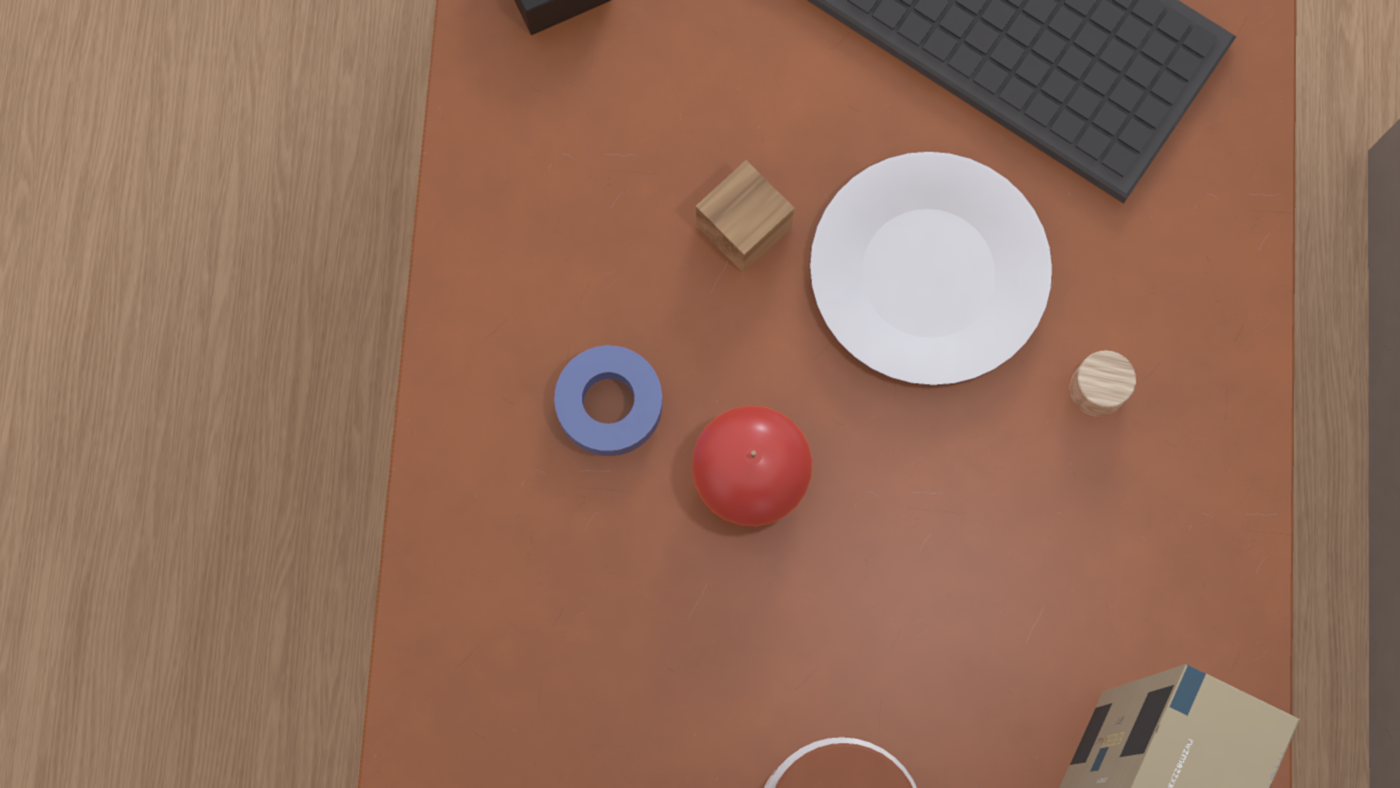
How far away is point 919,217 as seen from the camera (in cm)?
125.6

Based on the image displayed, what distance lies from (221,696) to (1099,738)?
0.987m

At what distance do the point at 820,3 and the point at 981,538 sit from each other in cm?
35.3

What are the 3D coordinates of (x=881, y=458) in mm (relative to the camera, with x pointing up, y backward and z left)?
(-39, -1229, -111)

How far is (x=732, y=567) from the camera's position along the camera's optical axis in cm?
121.5

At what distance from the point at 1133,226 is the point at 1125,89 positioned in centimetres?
8.6

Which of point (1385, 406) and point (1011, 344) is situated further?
point (1385, 406)

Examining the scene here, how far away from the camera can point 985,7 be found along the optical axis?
1.274 metres

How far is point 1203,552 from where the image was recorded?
1216mm

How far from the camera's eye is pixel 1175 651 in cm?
120.3

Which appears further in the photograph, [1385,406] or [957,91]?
[1385,406]

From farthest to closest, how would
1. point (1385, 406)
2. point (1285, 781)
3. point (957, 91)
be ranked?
point (1385, 406) → point (957, 91) → point (1285, 781)

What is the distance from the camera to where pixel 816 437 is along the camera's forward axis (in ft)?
4.040

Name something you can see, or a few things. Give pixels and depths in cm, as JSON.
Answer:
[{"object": "plate", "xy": [931, 268], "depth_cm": 124.9}]

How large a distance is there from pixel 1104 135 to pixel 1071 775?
39.3 cm

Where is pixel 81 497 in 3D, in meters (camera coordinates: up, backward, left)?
(-0.097, -1.895, 0.582)

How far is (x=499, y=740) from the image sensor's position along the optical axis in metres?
1.194

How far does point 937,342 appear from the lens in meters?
1.237
